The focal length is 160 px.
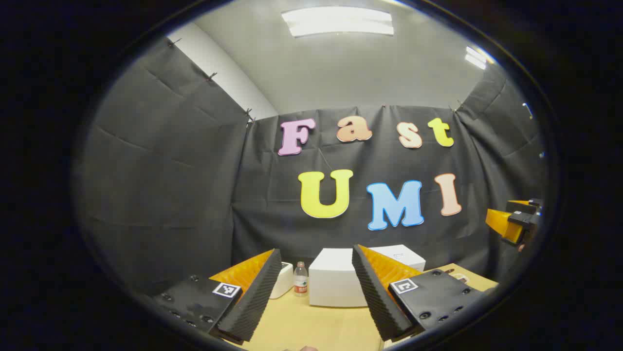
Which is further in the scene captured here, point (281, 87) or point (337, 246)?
point (281, 87)

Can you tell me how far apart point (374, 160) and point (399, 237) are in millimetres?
579

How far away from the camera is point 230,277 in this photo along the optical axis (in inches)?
3.10

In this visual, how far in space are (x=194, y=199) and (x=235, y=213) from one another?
32.9cm

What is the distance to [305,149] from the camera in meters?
1.124

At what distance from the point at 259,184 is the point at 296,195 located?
29.0 cm

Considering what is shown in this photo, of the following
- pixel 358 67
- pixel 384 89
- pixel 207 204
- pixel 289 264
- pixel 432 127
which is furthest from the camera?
pixel 384 89

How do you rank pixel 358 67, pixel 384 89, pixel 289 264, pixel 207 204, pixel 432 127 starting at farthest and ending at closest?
pixel 384 89 → pixel 358 67 → pixel 432 127 → pixel 207 204 → pixel 289 264

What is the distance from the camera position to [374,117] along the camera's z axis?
1093mm

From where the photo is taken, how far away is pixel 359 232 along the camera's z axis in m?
0.824

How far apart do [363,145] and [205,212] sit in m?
1.155

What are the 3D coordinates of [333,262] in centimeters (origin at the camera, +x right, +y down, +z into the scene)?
(8.8, 38.5, 53.7)

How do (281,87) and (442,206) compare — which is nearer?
(442,206)

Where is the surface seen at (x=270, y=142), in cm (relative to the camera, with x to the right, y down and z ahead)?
(-33.3, -32.6, 120.7)

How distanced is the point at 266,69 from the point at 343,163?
7.205ft

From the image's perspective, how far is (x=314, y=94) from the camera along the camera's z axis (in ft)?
7.420

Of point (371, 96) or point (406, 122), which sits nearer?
point (406, 122)

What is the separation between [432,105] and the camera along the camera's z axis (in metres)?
1.829

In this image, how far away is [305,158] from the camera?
1.089 metres

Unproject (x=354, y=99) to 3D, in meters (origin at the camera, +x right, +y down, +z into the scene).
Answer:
(0.712, -1.493, 2.249)

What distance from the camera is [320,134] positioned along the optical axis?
3.769ft

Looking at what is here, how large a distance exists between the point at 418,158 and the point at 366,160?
0.395m

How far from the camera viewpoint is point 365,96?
2121mm
